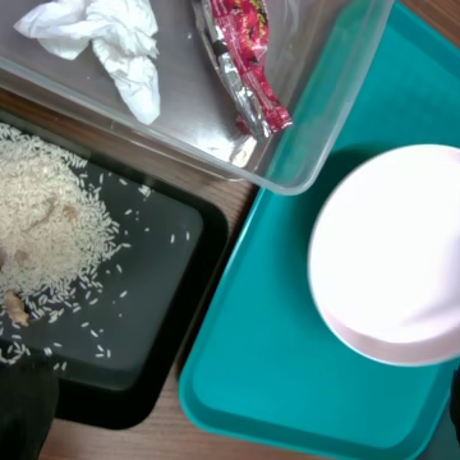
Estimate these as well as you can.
What translation of the gripper, in its own frame, lands the fingertips on the tissue at (68, 23) in mm?
left 115 mm / up 75 mm / forward 212 mm
